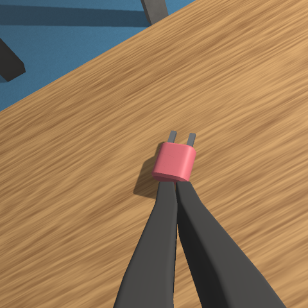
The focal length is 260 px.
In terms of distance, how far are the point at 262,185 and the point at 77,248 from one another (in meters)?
0.197

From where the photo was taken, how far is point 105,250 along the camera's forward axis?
0.259m

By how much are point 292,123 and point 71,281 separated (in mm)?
274

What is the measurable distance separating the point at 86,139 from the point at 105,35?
1.543 meters

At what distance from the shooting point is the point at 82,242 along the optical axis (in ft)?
0.884

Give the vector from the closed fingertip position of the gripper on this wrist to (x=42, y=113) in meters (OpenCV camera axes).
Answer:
(-0.178, -0.087, 0.225)

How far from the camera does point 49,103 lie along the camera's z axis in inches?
15.32

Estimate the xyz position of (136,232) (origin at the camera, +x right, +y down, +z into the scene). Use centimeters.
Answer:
(-1.8, 7.8, 25.9)

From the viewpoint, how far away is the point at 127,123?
1.074 ft

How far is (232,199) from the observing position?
0.810 feet

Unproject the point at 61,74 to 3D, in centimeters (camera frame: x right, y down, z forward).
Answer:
(-57.1, -49.1, 160.0)

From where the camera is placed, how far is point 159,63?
1.194ft

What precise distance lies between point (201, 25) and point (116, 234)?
31.2cm

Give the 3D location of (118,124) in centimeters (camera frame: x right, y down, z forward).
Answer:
(-4.6, -3.8, 33.1)

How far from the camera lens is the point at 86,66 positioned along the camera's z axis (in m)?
0.407

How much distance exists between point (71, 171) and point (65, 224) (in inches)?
2.57

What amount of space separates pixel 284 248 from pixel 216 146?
116 millimetres

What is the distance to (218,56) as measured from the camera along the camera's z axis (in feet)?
1.110

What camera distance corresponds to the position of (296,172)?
0.793ft
